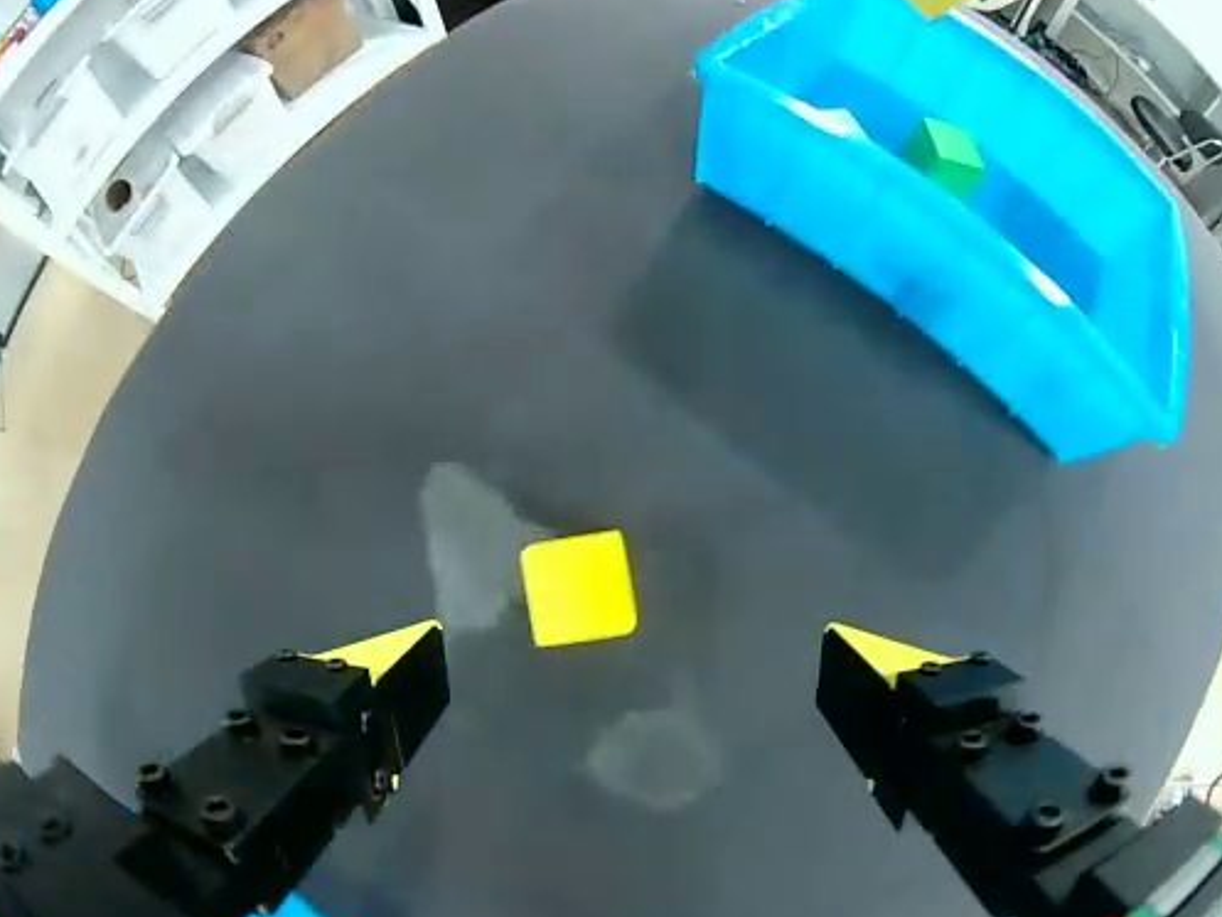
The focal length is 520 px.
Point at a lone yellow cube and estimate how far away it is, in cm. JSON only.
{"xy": [576, 588], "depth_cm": 15.0}
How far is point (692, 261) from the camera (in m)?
0.207
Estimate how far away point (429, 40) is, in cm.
103.7
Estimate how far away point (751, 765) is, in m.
0.162
